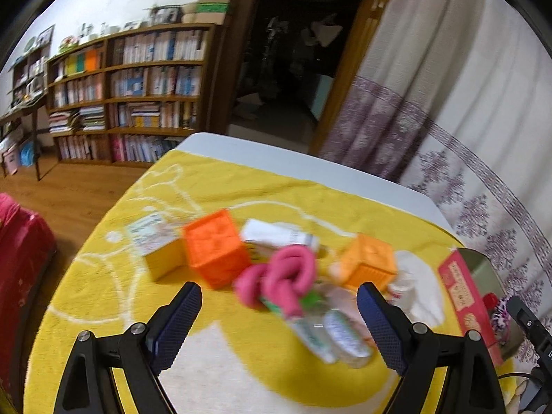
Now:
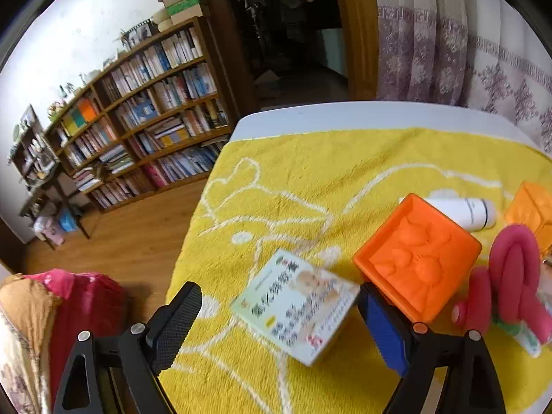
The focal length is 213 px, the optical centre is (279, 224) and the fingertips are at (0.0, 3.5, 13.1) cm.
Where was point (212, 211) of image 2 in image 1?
[140, 189]
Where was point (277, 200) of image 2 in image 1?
[177, 195]
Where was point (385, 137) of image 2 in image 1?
[275, 180]
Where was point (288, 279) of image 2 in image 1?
[151, 223]
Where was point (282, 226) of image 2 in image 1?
[171, 210]
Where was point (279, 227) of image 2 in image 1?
[170, 209]
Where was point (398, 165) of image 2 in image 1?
[266, 200]
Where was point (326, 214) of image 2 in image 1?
[198, 212]
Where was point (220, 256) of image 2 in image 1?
[133, 213]
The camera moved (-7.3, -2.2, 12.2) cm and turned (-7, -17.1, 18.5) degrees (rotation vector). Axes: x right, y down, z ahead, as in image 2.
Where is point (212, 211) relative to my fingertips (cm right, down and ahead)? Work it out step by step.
Match in image 1: (140, 189)
Lens distortion: too large to triangulate
Depth ≈ 21.6 cm
Right of the camera ≈ -7.0 cm
Down from the camera ≈ -1.3 cm
Offset = (right, down, depth) − fingertips = (-7.0, -1.3, 21.6) − (0.0, 3.5, 13.1) = (-7.0, -4.8, 8.5) cm
Would closing now pinch that exact spot? no
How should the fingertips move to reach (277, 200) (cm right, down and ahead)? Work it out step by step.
Match in image 1: (177, 195)
Lens distortion: too large to triangulate
Depth ≈ 20.8 cm
Right of the camera = (x − centre x) × depth ÷ focal length = (277 − 279) × 20.8 ÷ 213 = -0.2 cm
Down from the camera = (y − centre y) × depth ÷ focal length = (200 − 224) × 20.8 ÷ 213 = -2.3 cm
Offset = (right, down, depth) − fingertips = (-0.2, -2.3, 20.8) − (0.0, 3.5, 13.1) = (-0.2, -5.8, 7.7) cm
Would closing now pinch that exact spot? no
